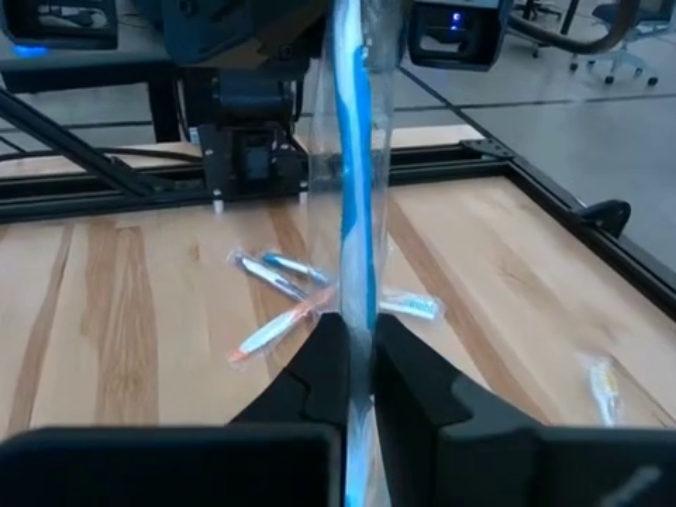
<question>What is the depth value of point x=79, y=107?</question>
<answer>Somewhere near 96 inches.</answer>
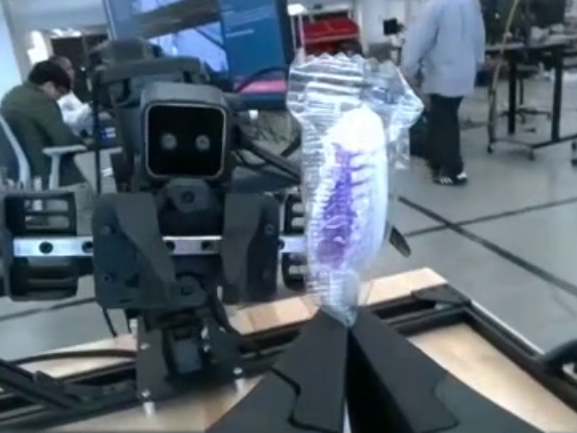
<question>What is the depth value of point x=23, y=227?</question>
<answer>Somewhere near 10 inches.</answer>
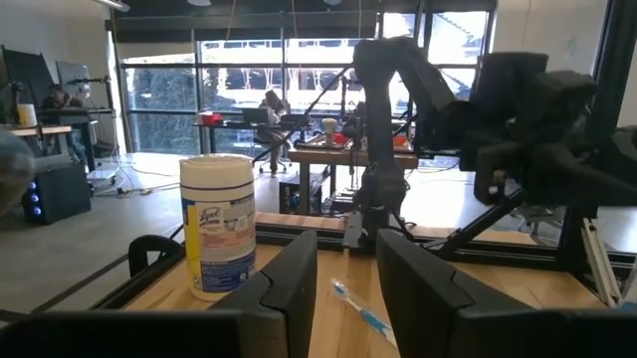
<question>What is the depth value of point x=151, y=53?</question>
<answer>Somewhere near 191 inches.</answer>
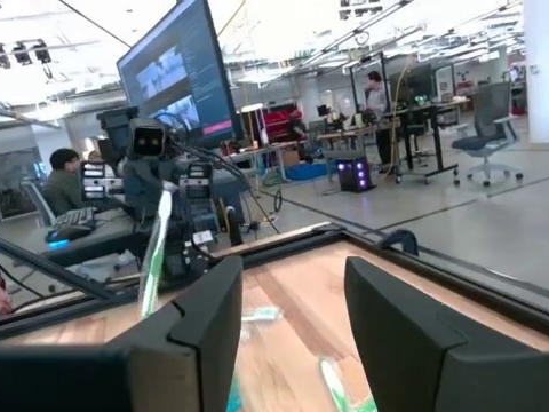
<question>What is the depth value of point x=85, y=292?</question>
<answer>Somewhere near 27 inches.</answer>
